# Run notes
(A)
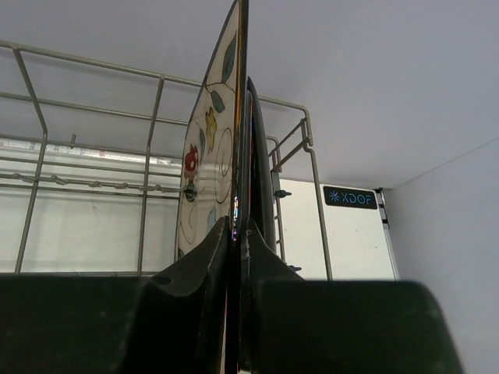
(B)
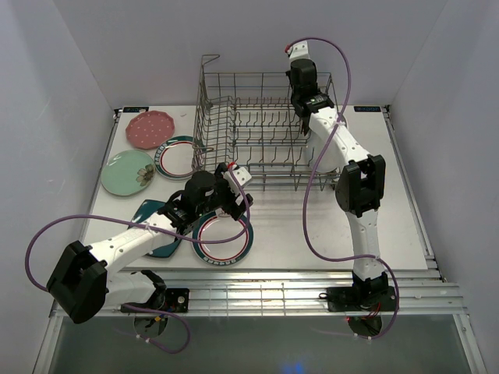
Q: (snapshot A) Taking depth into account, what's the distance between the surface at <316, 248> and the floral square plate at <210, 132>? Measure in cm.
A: Around 32.7 cm.
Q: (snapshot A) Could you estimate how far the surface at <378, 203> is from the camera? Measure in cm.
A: Depth: 56.8 cm.
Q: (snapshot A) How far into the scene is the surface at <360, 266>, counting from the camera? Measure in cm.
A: Roughly 48.1 cm from the viewpoint.
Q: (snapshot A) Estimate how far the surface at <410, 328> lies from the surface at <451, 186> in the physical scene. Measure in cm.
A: It comes to 53.1 cm.
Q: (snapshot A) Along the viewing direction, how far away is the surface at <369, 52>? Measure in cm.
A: 26.4 cm.
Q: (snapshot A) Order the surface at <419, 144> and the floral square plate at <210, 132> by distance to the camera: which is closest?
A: The floral square plate at <210, 132> is nearer the lens.
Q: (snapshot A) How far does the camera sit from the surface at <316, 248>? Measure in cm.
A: About 46.1 cm.
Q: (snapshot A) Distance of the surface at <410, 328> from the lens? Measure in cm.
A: About 3.0 cm.
